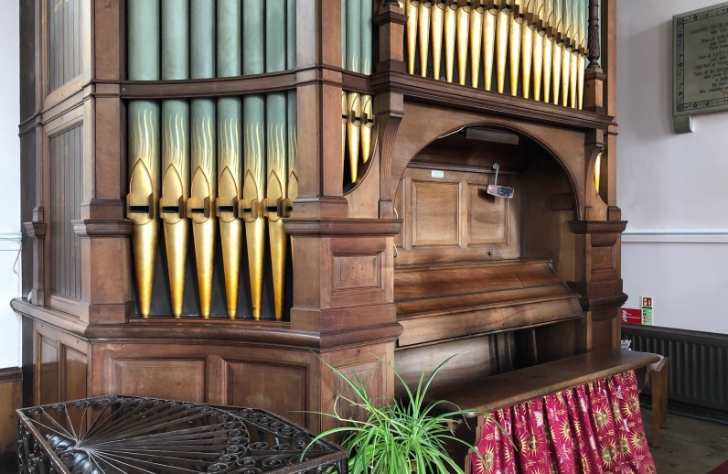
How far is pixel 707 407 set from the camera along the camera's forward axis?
14.4 feet

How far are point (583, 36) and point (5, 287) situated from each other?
3.70 meters

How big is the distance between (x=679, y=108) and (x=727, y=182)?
2.19 feet

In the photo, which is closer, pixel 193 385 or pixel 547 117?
pixel 193 385

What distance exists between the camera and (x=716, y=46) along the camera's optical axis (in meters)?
4.42

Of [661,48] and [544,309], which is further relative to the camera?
[661,48]

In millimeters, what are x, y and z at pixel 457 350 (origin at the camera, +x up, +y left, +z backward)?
(-641, -532, -3404)

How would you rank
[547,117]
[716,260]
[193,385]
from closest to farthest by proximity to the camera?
1. [193,385]
2. [547,117]
3. [716,260]

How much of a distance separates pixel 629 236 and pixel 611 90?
1.63 m

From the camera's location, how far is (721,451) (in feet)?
12.3

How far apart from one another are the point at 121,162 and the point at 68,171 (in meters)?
0.55

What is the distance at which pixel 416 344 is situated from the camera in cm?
277

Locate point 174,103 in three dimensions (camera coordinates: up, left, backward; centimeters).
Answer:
(56, 80, -255)

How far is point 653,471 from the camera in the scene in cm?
319

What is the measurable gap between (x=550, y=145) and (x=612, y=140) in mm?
659

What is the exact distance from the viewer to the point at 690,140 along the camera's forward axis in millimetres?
4578

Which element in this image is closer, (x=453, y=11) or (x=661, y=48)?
(x=453, y=11)

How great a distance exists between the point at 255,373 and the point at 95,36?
1539mm

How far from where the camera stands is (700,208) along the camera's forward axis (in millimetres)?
4523

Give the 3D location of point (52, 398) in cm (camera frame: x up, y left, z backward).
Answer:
(-81, 156, -303)

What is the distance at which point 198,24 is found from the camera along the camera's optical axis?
8.39ft

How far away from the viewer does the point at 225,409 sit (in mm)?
2142

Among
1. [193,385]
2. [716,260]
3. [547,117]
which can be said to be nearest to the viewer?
[193,385]
